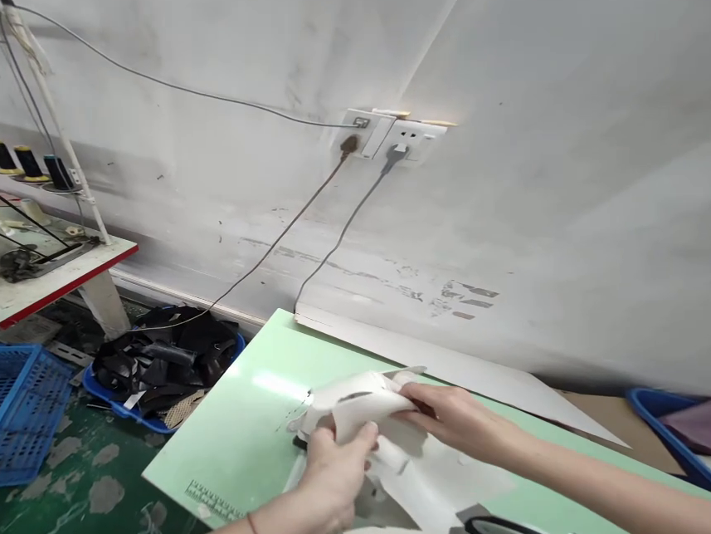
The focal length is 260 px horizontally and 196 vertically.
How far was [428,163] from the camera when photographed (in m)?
0.59

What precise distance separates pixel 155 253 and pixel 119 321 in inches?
19.27

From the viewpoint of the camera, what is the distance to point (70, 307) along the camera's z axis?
3.282 ft

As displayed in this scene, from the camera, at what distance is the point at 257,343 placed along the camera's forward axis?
0.63 m

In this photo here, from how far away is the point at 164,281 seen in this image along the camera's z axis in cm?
101.6

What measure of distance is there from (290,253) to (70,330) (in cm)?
143.2

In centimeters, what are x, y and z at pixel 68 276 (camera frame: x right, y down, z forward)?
(-81.0, 3.4, 50.9)

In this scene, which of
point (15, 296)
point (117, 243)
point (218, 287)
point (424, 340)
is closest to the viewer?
point (15, 296)

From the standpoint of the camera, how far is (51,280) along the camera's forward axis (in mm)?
477

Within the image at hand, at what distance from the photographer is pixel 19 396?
478 millimetres

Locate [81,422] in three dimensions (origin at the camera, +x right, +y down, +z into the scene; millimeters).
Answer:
(-1098, 903, 735)

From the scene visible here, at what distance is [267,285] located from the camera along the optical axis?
3.128ft

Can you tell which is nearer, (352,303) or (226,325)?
(352,303)

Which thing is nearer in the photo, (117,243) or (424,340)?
(117,243)

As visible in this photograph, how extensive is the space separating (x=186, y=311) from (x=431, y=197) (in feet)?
4.04

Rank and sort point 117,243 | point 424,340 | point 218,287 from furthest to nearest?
point 424,340
point 218,287
point 117,243

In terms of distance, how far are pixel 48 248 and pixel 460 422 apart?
3.660ft

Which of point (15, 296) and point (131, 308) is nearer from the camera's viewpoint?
point (15, 296)

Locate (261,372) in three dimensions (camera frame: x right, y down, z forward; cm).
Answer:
(-20.7, 33.2, 57.5)

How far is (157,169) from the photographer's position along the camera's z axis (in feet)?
1.92

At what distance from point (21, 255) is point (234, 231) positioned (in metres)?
0.65

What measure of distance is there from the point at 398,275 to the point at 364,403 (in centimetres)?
57.9

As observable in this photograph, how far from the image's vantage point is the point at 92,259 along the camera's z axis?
0.59 m
